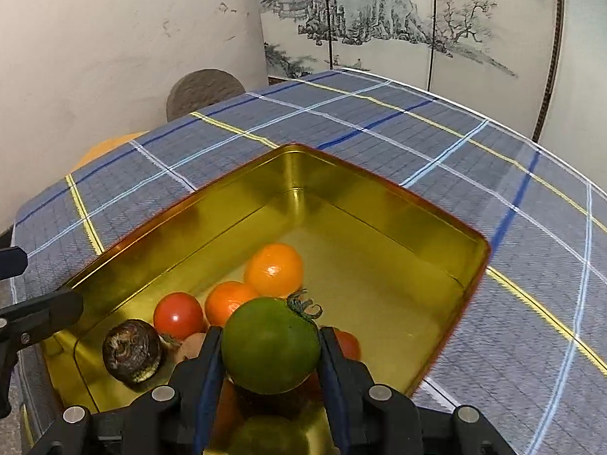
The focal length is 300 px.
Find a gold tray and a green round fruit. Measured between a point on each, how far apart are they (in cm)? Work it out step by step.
Gold tray: pixel (394, 270), depth ~ 20.2 cm
Green round fruit: pixel (270, 344), depth ~ 9.6 cm
Difference in the image plane ~ 9.0 cm
Depth difference = 20.2 - 9.6 = 10.6 cm
Total distance = sqrt(difference in the image plane**2 + depth difference**2) = sqrt(9.0**2 + 10.6**2) = 13.9 cm
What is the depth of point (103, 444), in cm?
6.2
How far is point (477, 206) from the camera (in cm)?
23.9
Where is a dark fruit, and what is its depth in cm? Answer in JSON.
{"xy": [132, 346], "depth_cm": 15.5}
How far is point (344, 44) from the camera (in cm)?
104.7
